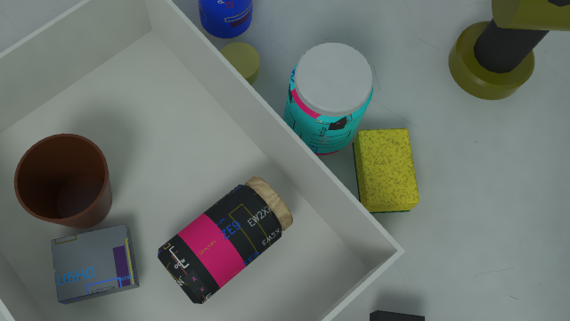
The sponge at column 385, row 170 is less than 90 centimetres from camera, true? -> Yes
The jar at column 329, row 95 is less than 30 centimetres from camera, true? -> No
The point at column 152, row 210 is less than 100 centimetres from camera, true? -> Yes
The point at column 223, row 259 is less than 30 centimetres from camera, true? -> No
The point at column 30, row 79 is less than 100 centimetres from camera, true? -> Yes
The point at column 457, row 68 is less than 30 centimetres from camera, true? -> No
